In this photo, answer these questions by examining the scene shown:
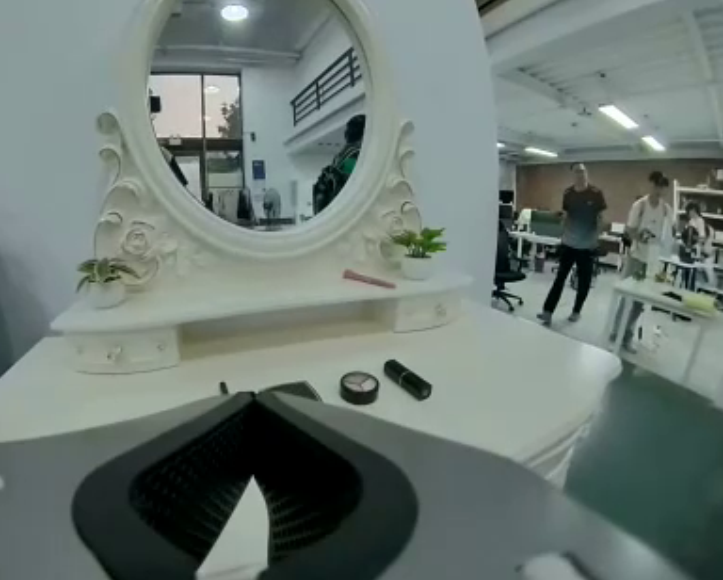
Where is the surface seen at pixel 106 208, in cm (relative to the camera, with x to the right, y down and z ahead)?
(-40.6, -13.0, 32.5)

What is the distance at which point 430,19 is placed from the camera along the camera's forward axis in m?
0.577

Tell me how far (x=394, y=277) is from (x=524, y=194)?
15.435 ft

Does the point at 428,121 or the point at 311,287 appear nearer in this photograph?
the point at 311,287

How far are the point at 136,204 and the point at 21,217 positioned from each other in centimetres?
28.7

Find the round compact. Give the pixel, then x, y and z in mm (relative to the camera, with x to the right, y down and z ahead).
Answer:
(358,386), at (0, 119, 354)

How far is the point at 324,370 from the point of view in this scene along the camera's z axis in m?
0.415

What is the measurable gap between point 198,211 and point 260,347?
0.255 m

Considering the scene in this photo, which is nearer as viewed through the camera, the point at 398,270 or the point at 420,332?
the point at 420,332

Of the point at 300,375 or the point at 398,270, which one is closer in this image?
the point at 300,375

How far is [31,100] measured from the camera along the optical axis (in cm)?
22.2

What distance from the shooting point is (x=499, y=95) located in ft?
9.497

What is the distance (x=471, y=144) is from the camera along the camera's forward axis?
0.722 metres

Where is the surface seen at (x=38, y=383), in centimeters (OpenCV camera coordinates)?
(-43.6, 15.7, 22.9)

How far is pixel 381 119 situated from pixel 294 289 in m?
0.395

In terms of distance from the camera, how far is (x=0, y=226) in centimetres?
25.6

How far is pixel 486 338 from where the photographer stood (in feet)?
1.804

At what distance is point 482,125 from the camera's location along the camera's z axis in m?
0.740

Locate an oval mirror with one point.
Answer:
(251, 112)
